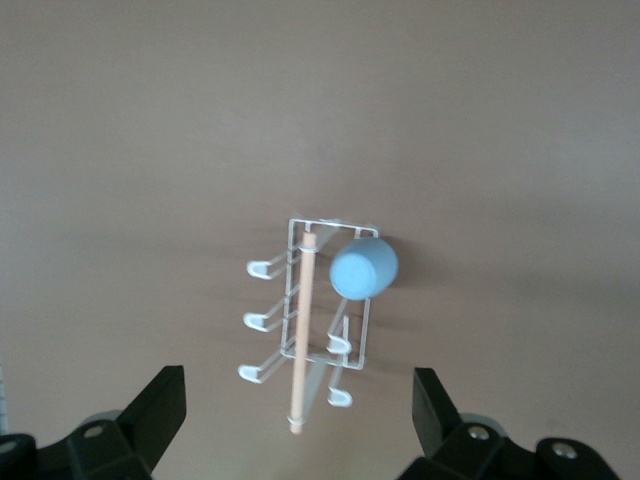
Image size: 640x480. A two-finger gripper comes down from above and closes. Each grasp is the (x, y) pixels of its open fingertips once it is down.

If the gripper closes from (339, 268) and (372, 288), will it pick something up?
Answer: No

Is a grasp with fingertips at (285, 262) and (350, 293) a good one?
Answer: No

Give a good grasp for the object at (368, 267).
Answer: [[327, 256], [393, 283]]

